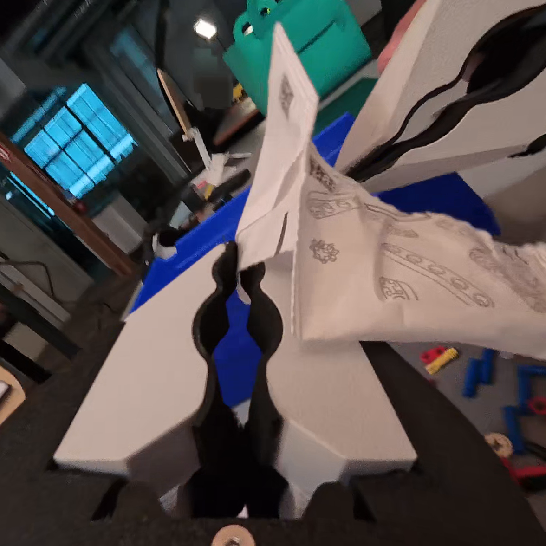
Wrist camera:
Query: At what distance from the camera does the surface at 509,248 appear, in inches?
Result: 4.9 in
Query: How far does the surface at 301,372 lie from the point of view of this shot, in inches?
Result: 3.2 in
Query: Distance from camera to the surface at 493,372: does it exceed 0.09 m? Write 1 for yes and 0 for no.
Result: 1
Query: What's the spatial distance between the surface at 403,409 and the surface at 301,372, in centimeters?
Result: 2.1 cm
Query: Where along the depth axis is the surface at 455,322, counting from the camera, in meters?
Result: 0.090 m
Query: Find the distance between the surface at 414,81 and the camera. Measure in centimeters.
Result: 13.2 cm
